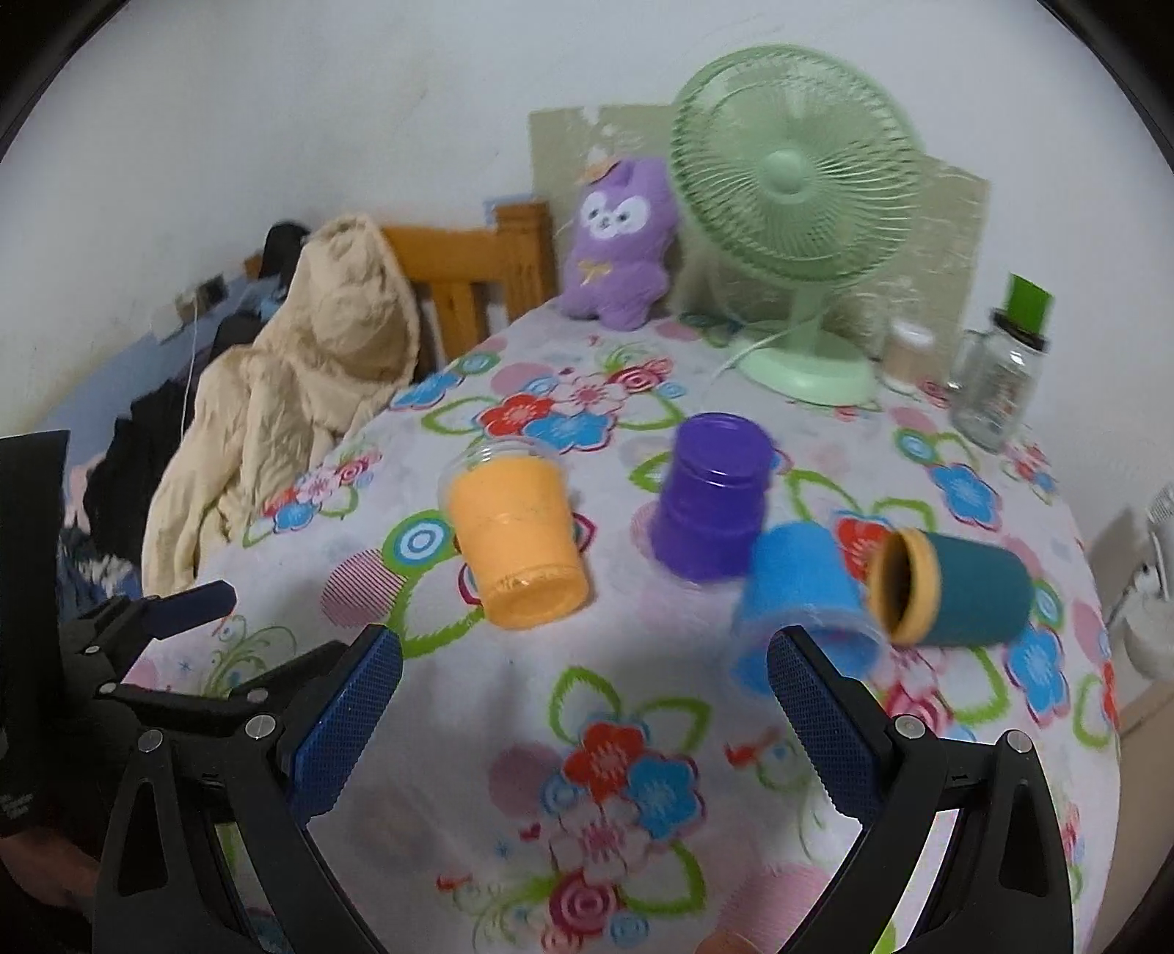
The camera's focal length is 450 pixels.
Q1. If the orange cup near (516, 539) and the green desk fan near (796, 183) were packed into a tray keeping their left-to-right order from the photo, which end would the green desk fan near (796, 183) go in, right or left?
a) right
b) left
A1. a) right

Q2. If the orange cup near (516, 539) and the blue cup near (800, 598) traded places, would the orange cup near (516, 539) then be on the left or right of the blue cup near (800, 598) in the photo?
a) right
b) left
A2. a) right

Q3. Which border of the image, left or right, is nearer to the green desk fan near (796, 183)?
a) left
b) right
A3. b) right

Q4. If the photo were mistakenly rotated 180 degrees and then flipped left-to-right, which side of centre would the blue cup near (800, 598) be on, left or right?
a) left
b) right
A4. b) right

